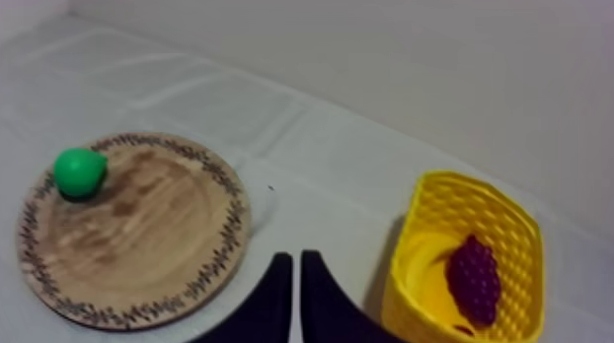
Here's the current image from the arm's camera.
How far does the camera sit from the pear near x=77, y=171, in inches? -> 16.3in
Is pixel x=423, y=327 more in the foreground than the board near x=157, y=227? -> Yep
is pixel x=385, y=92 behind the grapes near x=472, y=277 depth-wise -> Yep
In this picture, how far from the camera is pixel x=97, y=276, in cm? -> 37.2cm
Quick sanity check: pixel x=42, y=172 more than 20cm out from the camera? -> Yep
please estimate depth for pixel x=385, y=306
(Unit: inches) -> 14.6in
